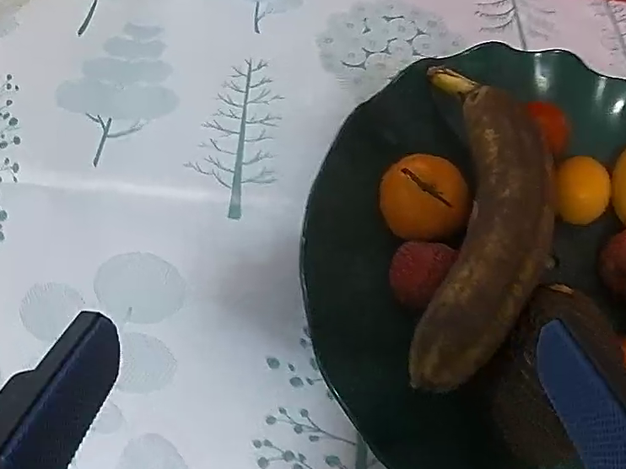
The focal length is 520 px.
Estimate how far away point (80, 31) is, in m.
0.295
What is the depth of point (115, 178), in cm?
25.0
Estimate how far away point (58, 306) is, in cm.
21.8
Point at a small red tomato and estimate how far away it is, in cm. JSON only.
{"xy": [553, 125], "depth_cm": 23.9}
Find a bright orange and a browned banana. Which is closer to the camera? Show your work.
Bright orange: pixel (421, 197), depth ~ 21.3 cm
Browned banana: pixel (468, 319), depth ~ 16.8 cm
Depths: 16.8 < 21.3
Answer: browned banana
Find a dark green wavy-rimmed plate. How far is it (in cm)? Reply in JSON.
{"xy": [435, 441], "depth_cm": 18.5}
